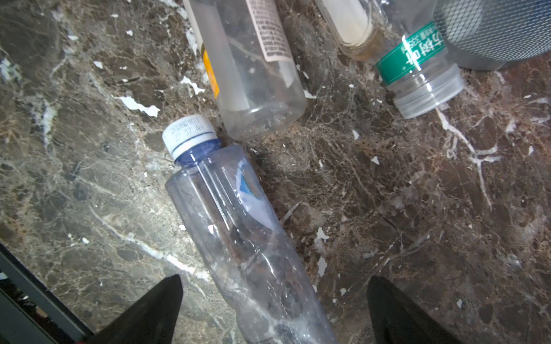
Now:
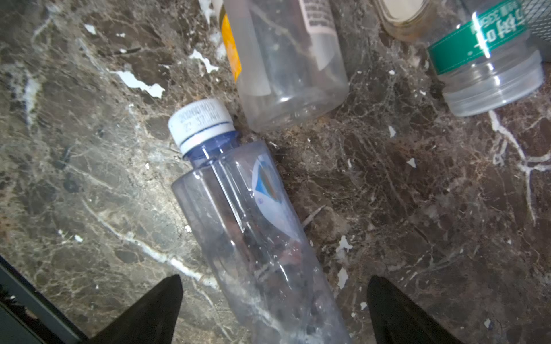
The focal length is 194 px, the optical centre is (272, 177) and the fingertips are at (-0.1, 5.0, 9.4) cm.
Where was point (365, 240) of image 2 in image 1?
[340, 231]
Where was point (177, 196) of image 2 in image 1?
[172, 199]
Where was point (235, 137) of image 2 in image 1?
[218, 144]
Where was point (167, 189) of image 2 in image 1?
[162, 193]
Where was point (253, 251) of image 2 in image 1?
[239, 246]
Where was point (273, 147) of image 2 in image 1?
[254, 153]
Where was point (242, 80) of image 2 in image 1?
[222, 98]
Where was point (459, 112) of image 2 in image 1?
[407, 115]
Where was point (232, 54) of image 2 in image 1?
[211, 78]
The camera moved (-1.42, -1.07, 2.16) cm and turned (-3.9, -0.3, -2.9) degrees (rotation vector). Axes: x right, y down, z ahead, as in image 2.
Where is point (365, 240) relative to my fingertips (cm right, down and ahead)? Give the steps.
In image 1: (340, 231)
Lens distortion: small
Corrected for the turn = (340, 231) rotated by (3.9, 0.3, 2.9) degrees = (338, 220)
Disparity in x = 338 − 365 = -27 px
Pixels from centre = 338 − 272 = 66 px
Depth = (focal length × move right − pixels from centre × move ahead) / disparity = (194 × (-1.42) − 66 × 2.16) / (-27) = (-275.48 − 142.56) / (-27) = -418.04 / (-27) = 15.5 cm
Right of the camera ≈ 7.4 cm
Down from the camera ≈ 4.8 cm
From the fingertips = (right, down, depth) − fingertips = (7.4, 4.8, 15.5) − (-0.1, 5.0, 9.4) = (7.5, -0.2, 6.1) cm
Between the fingers? no
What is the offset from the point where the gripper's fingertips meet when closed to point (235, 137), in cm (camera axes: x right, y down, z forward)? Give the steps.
In image 1: (218, 144)
Lens distortion: small
Corrected for the turn = (218, 144) rotated by (3.9, 0.3, 2.9) degrees = (220, 128)
Disparity in x = 220 − 235 = -15 px
Pixels from centre = 220 − 272 = -52 px
Depth = (focal length × move right − pixels from centre × move ahead) / disparity = (194 × (-1.42) − (-52) × 2.16) / (-15) = (-275.48 − (-112.32)) / (-15) = -163.16 / (-15) = 10.9 cm
Right of the camera = (x − centre x) × depth / focal length = (235 − 272) × 10.9 / 194 = -2.1 cm
Down from the camera = (y − centre y) × depth / focal length = (137 − 177) × 10.9 / 194 = -2.2 cm
From the fingertips = (right, down, depth) − fingertips = (-2.1, -2.2, 10.9) − (-0.1, 5.0, 9.4) = (-2.0, -7.2, 1.5) cm
Between the fingers? no
